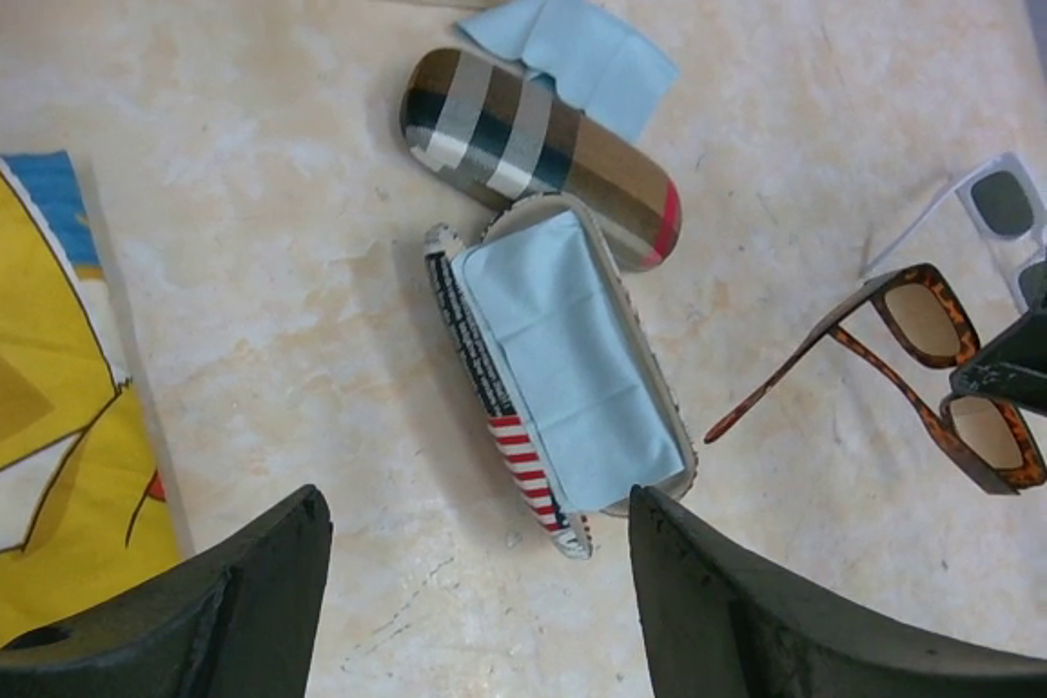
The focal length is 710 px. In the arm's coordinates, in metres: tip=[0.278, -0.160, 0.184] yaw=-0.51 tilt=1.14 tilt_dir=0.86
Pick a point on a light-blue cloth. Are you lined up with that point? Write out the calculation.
Light-blue cloth: pixel (532, 285)
Where the gripper would land, going straight down: (329, 545)
Offset right in the image ≈ 0.087 m
Offset up in the image ≈ 0.123 m
Image right, in the arm's axes = (cos(yaw), sin(yaw)) = (cos(-0.51), sin(-0.51)) = (0.873, -0.488)
Image up, in the arm's axes = (-sin(yaw), cos(yaw)) = (0.488, 0.873)
Move = offset right × image right + offset up × image up = 0.087 × (0.873, -0.488) + 0.123 × (0.488, 0.873) = (0.136, 0.065) m
Target = tip + move = (0.278, -0.160) + (0.136, 0.065) = (0.414, -0.095) m
Length of the move = √(0.136² + 0.065²) = 0.151 m
Lined up (within 0.02 m)? 0.151 ≥ 0.02, so no
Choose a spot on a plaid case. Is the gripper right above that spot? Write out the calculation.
Plaid case: pixel (485, 127)
Where the gripper would land, going straight down: (329, 545)
Offset right in the image ≈ 0.054 m
Offset up in the image ≈ 0.187 m
Image right, in the arm's axes = (cos(yaw), sin(yaw)) = (cos(-0.51), sin(-0.51)) = (0.873, -0.488)
Image up, in the arm's axes = (-sin(yaw), cos(yaw)) = (0.488, 0.873)
Move = offset right × image right + offset up × image up = 0.054 × (0.873, -0.488) + 0.187 × (0.488, 0.873) = (0.138, 0.137) m
Target = tip + move = (0.278, -0.160) + (0.138, 0.137) = (0.416, -0.023) m
Length of the move = √(0.138² + 0.137²) = 0.194 m
Lined up (within 0.02 m)? 0.194 ≥ 0.02, so no
